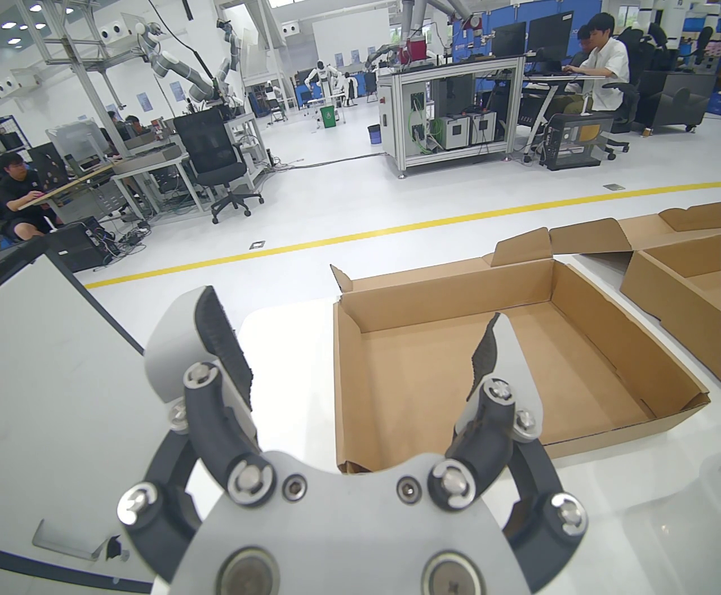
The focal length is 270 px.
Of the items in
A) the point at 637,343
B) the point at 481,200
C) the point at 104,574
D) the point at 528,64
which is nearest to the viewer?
the point at 637,343

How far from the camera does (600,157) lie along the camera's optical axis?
7.970 feet

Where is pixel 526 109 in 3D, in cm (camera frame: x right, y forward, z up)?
(183.3, 267.2, 201.1)

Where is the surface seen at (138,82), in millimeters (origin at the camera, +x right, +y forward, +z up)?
(-3040, 3515, 3118)

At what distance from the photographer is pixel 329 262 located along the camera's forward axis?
1.97 m

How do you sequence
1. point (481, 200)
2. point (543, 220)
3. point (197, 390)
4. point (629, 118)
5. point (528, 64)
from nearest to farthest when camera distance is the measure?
point (197, 390)
point (543, 220)
point (481, 200)
point (528, 64)
point (629, 118)

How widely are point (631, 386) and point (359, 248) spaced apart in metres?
1.85

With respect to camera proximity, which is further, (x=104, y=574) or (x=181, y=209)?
(x=181, y=209)

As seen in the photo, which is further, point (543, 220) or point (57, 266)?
point (543, 220)

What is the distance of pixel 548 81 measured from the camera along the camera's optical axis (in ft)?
7.74

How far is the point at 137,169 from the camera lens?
9.684 feet

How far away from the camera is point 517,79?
238.9cm

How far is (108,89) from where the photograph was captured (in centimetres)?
330.4

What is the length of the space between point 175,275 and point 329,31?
586.7cm

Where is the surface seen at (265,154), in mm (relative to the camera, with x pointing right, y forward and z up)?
(-1412, 4310, 2403)

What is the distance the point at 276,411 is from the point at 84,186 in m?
4.15

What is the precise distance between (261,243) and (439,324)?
2246 mm

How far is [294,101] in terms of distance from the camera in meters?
6.05

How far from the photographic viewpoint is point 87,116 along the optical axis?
10.909 ft

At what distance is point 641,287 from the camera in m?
0.34

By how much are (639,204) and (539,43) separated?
1784 millimetres

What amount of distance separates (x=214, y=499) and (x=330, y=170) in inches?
154.93

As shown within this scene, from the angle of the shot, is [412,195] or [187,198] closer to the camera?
[412,195]
